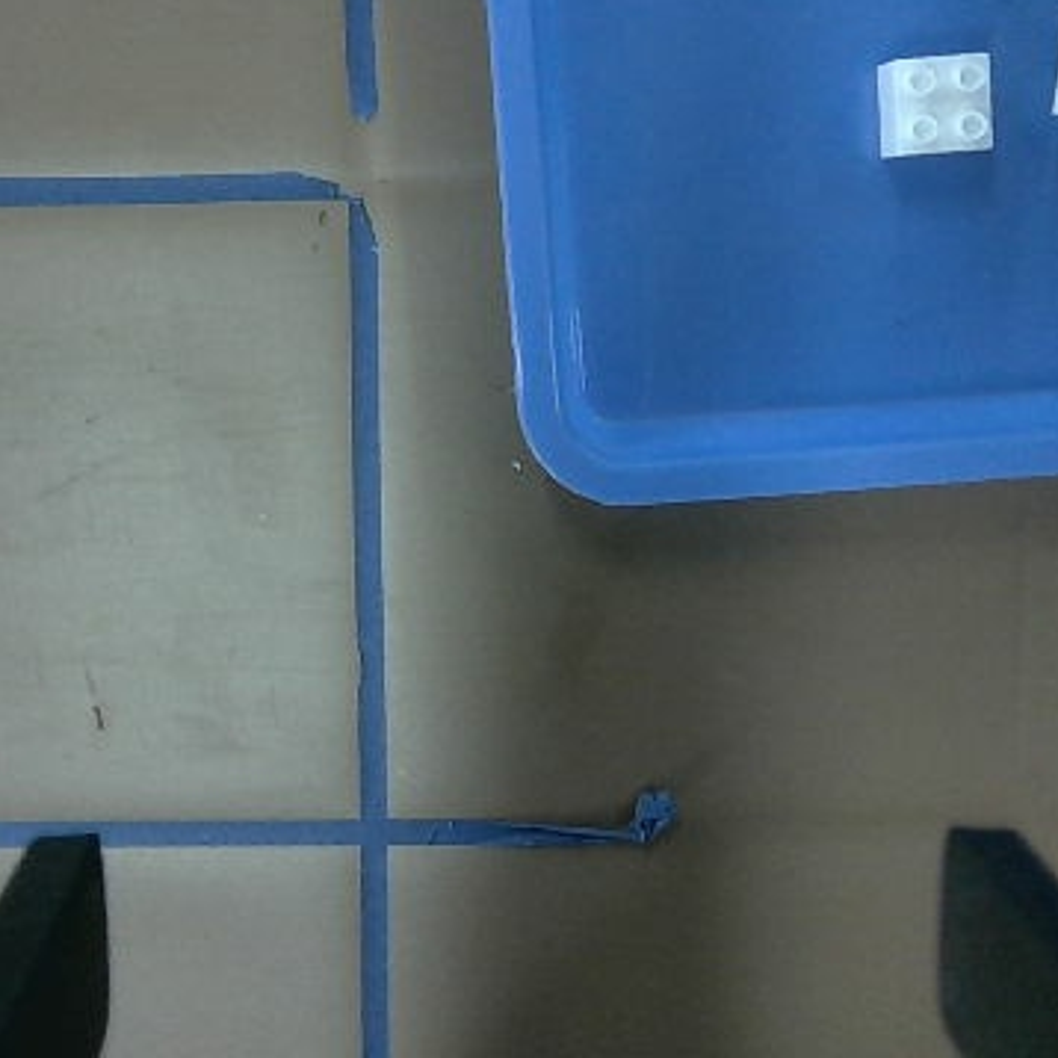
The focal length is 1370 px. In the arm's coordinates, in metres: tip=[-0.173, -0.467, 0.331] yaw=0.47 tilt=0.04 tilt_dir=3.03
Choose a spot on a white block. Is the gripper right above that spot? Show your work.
White block: at (932, 99)
Going straight down, the gripper lands at: (490, 434)
Error right in the image: about 0.148 m
Error up in the image: about 0.115 m
Image right, in the arm's axes = (cos(yaw), sin(yaw)) = (cos(0.47), sin(0.47)) = (0.892, 0.453)
Image up, in the arm's axes = (-sin(yaw), cos(yaw)) = (-0.453, 0.892)
Move = error right * image right + error up * image up = 0.148 * (0.892, 0.453) + 0.115 * (-0.453, 0.892) = (0.080, 0.170) m
New position = tip + move = (-0.173, -0.467) + (0.080, 0.170) = (-0.093, -0.297) m
Distance to move = sqrt(0.080^2 + 0.170^2) = 0.188 m
Lined up (within 0.02 m)? 0.188 >= 0.02, so no
